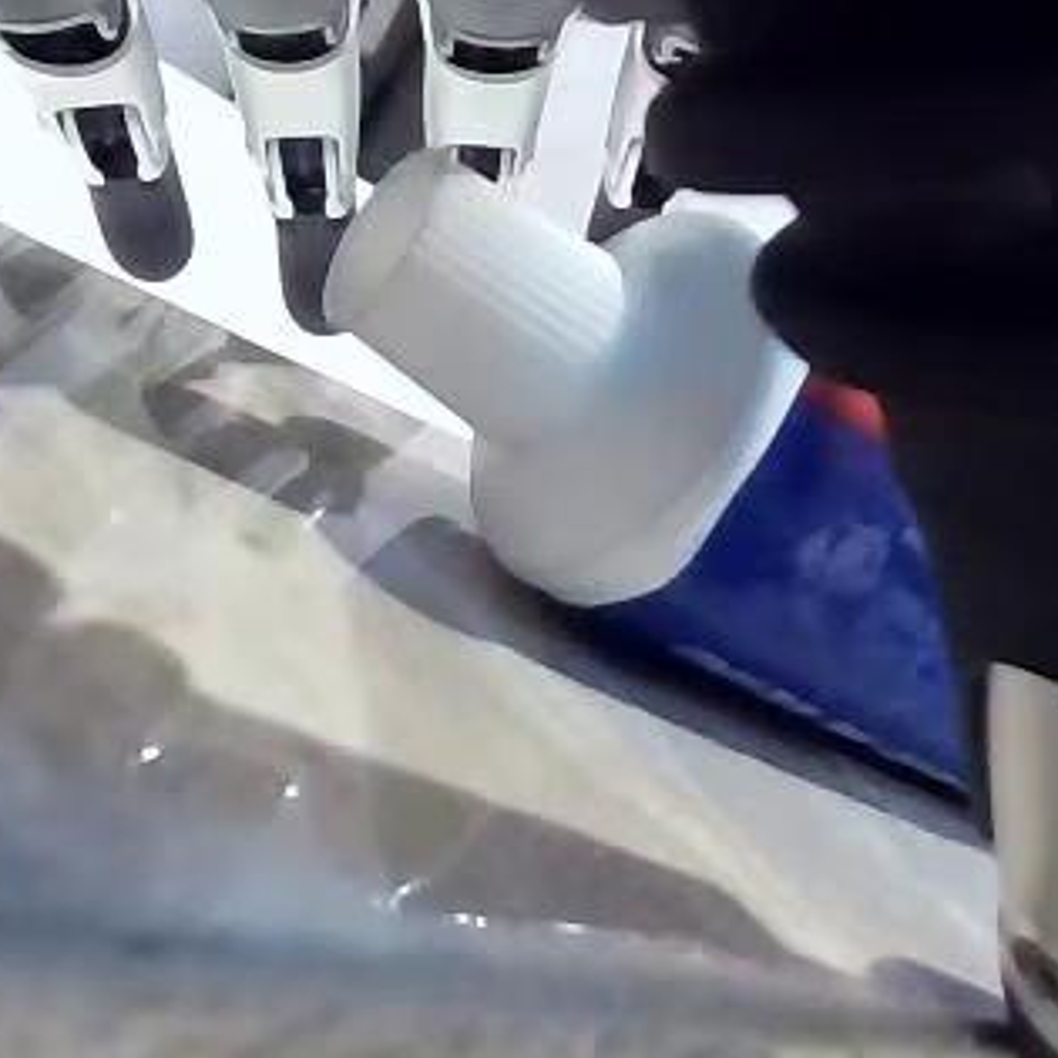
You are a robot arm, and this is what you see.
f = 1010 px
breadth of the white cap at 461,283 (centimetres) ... 3.2
